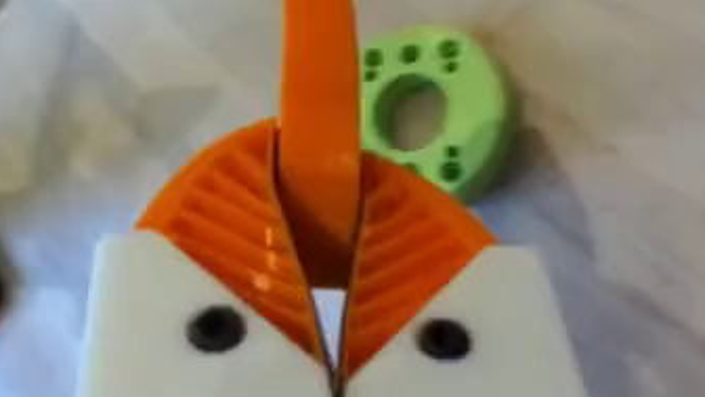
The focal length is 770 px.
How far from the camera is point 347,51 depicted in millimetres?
184

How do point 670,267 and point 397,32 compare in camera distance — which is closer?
point 670,267

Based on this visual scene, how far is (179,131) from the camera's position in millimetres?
434

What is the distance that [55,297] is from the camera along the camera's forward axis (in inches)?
17.72

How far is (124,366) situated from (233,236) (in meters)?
0.04

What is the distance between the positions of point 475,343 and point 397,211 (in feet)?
0.13

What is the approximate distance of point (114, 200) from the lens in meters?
0.45

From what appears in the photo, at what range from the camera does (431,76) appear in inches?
13.70

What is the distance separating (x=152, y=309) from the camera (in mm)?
142

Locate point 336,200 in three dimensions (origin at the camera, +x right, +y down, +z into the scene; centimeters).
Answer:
(-0.4, 0.0, 17.6)

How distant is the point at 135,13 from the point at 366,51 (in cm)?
18.3

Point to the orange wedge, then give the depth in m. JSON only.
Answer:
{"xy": [315, 78], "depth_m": 0.181}

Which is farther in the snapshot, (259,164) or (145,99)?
(145,99)

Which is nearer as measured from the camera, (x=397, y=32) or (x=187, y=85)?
(x=397, y=32)

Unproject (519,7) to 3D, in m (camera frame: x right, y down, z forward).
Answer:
(0.078, -0.090, 0.358)

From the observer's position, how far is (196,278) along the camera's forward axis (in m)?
0.15

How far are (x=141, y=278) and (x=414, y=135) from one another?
231 millimetres

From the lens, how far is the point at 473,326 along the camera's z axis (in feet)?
0.47
